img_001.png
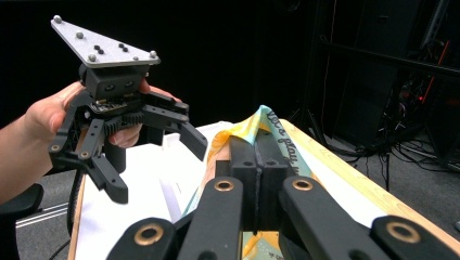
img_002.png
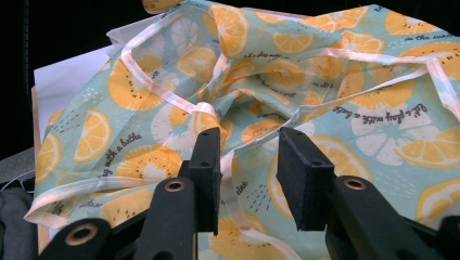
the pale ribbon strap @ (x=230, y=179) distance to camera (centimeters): 13
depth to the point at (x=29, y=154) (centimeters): 136
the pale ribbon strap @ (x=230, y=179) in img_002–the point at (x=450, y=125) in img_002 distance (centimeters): 12
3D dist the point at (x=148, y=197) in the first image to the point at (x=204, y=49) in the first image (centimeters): 104
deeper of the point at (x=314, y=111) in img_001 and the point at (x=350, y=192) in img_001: point at (x=314, y=111) in img_001
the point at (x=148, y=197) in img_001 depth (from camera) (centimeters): 47
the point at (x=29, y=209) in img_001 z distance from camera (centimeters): 45
